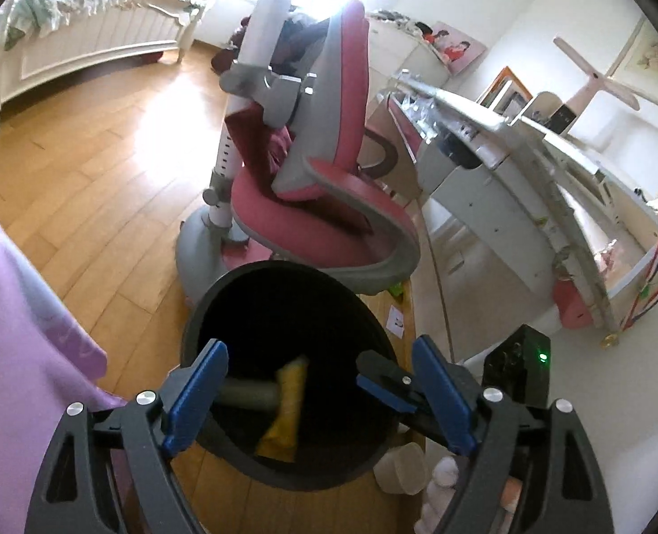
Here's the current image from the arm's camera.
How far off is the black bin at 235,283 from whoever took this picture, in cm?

The depth is 30.7 cm.

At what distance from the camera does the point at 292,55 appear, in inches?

76.7 in.

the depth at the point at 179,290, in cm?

Somewhere near 71.8 cm.

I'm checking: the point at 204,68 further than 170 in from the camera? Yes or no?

No.

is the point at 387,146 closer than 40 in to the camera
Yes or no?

Yes.

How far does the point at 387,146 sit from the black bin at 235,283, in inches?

Around 26.8 in.

